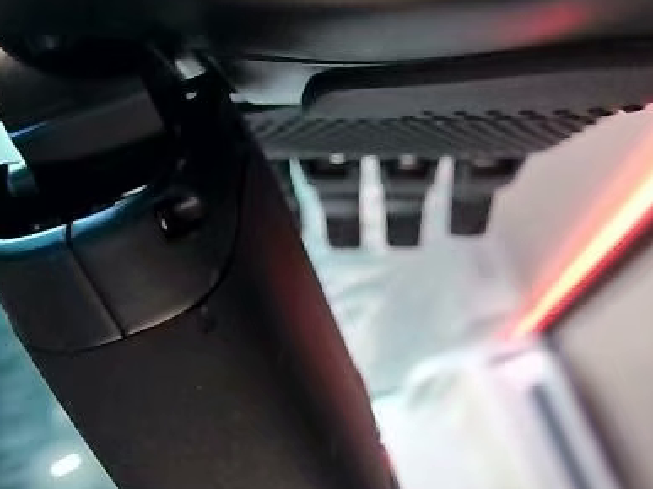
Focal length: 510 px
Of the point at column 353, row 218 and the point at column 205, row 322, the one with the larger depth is the point at column 353, row 218.
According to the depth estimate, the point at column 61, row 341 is 61 millimetres from the camera.
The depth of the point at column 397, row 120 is 78 millimetres.
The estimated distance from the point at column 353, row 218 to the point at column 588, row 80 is 92 millimetres.
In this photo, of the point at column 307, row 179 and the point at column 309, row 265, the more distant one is the point at column 307, row 179.
